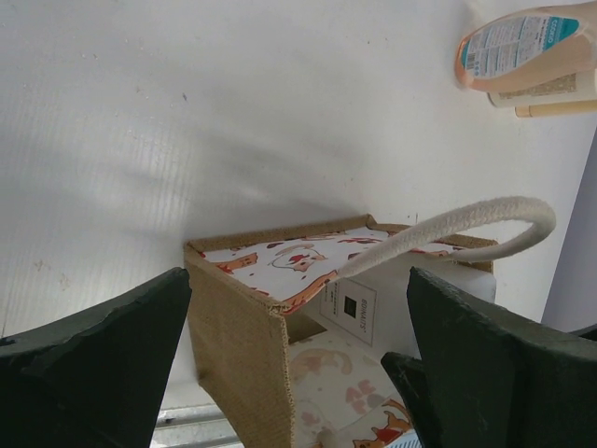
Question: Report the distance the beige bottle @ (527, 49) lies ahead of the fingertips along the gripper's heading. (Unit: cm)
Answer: 32.2 centimetres or so.

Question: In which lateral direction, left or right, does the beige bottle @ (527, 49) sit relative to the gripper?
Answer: Going by the photo, right.

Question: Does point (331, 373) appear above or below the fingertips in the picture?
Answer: In the picture, point (331, 373) is below the fingertips.

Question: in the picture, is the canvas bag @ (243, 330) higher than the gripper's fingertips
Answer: No.

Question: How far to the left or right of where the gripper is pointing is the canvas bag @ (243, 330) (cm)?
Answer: 3.6 centimetres to the left, roughly.

